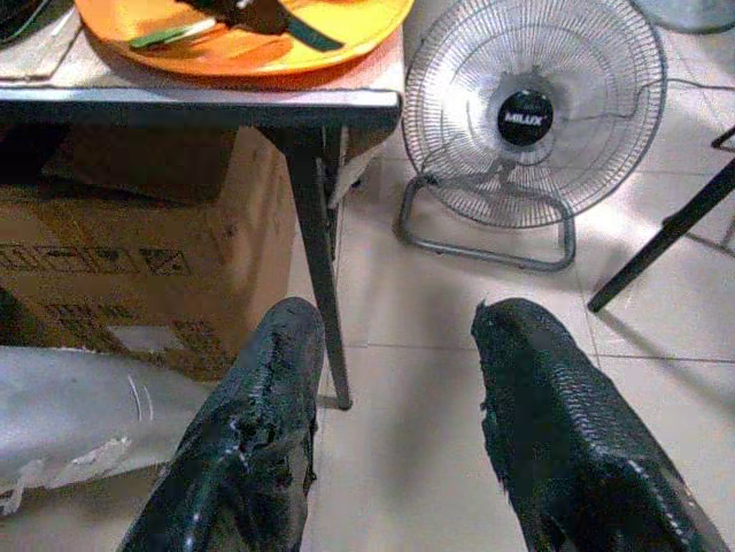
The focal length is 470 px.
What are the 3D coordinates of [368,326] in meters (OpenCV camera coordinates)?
(0.005, 0.113, 0.925)

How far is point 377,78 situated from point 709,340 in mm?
970

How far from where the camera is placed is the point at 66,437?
0.336 meters

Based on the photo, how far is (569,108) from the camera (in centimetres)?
77.8

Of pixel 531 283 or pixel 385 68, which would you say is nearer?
pixel 385 68

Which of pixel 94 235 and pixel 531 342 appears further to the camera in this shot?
pixel 94 235

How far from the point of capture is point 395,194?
3.654 feet

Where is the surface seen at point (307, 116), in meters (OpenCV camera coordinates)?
(-0.034, -0.088, 0.270)

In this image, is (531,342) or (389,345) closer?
(531,342)

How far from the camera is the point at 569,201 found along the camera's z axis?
2.895 ft

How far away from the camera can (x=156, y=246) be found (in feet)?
1.777

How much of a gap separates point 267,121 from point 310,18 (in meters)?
0.072

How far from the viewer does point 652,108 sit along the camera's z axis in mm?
748

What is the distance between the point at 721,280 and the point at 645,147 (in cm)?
42.7

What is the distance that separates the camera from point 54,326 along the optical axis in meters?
0.719

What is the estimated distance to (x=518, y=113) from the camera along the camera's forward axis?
2.508ft

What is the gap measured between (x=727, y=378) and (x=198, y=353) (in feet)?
3.205

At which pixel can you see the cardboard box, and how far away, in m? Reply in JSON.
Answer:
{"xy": [138, 247], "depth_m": 0.543}

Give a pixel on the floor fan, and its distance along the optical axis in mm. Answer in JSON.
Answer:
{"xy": [530, 122], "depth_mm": 763}
